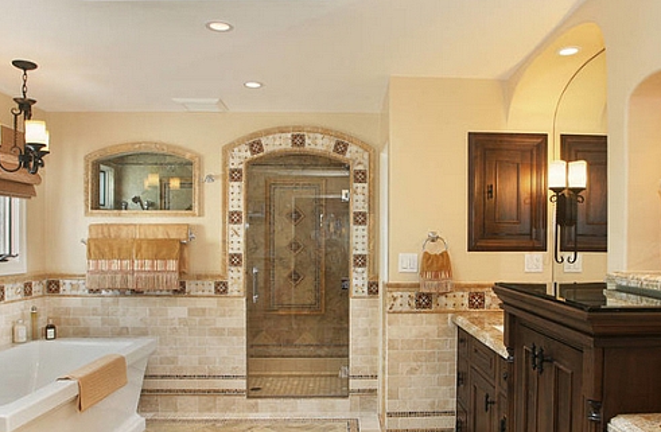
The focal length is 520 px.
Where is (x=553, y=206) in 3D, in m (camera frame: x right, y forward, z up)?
(1.45, 3.28, 0.06)

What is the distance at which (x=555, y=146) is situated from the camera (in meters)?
3.33

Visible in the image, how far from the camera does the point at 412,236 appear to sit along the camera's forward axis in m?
3.30

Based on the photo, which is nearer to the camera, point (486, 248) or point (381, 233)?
point (486, 248)

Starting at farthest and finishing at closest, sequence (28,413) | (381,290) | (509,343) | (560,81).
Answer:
1. (381,290)
2. (560,81)
3. (28,413)
4. (509,343)

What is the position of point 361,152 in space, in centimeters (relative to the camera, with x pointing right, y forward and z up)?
(27, 430, 51)

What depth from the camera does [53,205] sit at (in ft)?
14.6

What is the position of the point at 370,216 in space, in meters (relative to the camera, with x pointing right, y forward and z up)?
(0.34, 4.24, -0.01)

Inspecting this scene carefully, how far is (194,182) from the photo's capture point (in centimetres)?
436

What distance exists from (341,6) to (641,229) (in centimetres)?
157

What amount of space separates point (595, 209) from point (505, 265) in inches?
27.6

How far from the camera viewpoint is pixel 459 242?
3304mm

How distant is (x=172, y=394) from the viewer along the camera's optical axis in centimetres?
424

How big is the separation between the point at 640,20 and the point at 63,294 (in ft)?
14.3

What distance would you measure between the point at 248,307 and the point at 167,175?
50.3 inches

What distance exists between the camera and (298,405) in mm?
4224

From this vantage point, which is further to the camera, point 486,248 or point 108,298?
point 108,298

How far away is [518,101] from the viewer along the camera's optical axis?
3275 millimetres

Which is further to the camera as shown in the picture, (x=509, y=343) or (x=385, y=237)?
(x=385, y=237)

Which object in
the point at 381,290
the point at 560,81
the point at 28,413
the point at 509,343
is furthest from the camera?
the point at 381,290

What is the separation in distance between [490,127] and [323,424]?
2.55 metres

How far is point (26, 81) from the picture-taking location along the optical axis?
3671mm

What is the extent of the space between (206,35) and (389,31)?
94 centimetres
